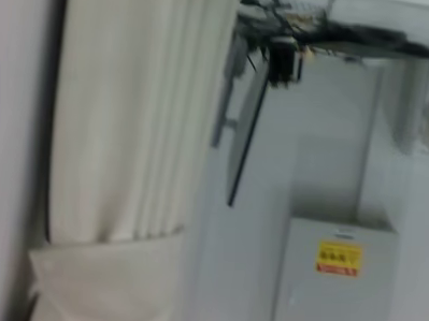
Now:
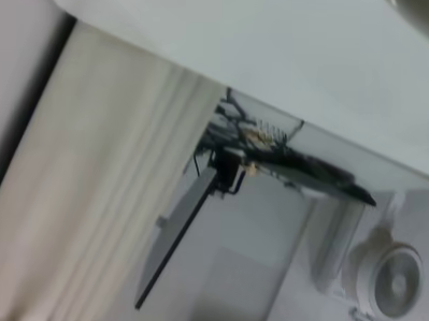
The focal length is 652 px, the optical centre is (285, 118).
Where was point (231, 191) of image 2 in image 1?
[294, 79]
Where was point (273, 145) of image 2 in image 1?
[316, 23]
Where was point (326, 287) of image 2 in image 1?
[410, 148]
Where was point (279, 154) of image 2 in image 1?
[324, 30]
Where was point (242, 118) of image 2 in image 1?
[276, 4]
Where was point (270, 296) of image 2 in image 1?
[358, 169]
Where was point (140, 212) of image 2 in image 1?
[191, 117]
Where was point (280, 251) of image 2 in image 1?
[357, 125]
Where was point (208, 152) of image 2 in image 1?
[259, 48]
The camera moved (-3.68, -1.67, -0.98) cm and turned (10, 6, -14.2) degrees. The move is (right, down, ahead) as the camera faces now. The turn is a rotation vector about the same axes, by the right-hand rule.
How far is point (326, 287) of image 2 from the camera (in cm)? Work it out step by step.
In image 1: (410, 148)
Lens distortion: small
Without the rotation = (410, 148) rotated by (-10, -6, 14.2) degrees = (318, 284)
Parallax in x = 318 − 326 = -8 px, too small to triangulate
Depth ≈ 271.3 cm
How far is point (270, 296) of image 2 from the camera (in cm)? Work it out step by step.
In image 1: (358, 169)
Lens distortion: small
Without the rotation = (358, 169) rotated by (-10, -6, 14.2) degrees = (262, 293)
Parallax in x = 262 − 270 = -8 px, too small to triangulate
Depth ≈ 283.9 cm
